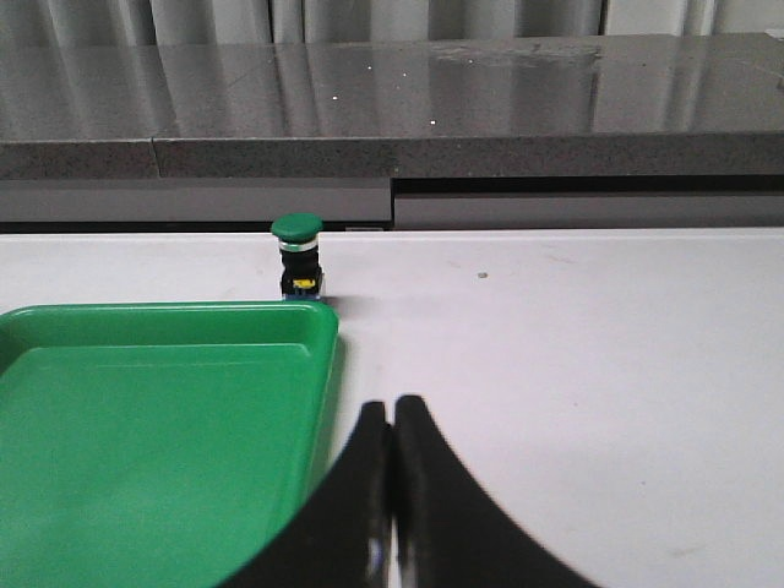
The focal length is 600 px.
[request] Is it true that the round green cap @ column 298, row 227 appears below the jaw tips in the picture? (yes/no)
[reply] no
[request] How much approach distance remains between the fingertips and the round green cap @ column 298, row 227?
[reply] 32.7 cm
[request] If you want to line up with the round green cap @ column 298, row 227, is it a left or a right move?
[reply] left
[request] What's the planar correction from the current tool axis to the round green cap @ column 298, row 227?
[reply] left 7.1 cm / down 4.7 cm
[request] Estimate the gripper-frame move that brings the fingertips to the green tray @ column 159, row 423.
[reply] left 14.5 cm / down 14.3 cm / forward 22.0 cm
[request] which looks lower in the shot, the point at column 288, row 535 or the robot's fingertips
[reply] the point at column 288, row 535
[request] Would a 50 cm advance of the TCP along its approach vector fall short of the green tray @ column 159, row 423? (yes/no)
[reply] no
